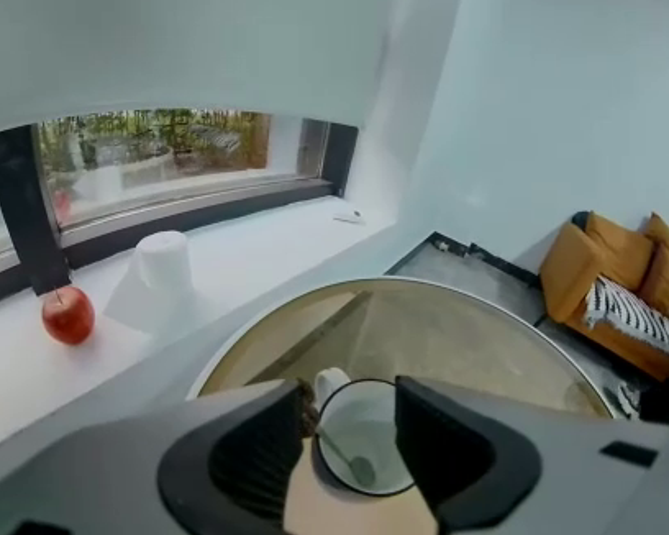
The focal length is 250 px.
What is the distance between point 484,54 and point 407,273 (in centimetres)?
120.3

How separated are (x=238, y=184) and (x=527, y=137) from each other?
5.423ft

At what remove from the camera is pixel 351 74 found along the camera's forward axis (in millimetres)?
592

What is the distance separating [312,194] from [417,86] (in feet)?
1.689

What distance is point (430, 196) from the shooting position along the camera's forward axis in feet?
3.639

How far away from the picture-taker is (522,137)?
1.193 meters

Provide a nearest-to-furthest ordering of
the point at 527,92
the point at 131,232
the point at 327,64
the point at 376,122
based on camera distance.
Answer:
the point at 131,232
the point at 327,64
the point at 376,122
the point at 527,92

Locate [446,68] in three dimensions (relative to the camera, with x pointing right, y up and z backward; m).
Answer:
(0.342, 0.624, -0.598)

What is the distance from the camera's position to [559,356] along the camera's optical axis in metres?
0.333

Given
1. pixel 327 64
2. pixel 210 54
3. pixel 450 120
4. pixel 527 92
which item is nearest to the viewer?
pixel 210 54

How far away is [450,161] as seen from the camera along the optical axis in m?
1.131

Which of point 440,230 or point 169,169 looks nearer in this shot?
point 169,169

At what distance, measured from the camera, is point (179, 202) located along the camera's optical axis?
0.568 meters

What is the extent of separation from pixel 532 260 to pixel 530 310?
16.28 inches

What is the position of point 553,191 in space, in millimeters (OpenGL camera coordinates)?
(1393, 487, -1210)

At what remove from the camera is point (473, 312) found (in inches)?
17.19

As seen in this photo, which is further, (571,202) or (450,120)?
(571,202)

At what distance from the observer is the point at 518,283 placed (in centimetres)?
153.6

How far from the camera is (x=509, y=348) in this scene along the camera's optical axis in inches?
15.95

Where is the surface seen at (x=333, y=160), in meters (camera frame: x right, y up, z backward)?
(-0.006, 0.421, -0.921)

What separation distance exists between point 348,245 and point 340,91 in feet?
1.424

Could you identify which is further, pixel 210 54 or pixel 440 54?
pixel 440 54

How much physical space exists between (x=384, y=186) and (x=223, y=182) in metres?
0.545
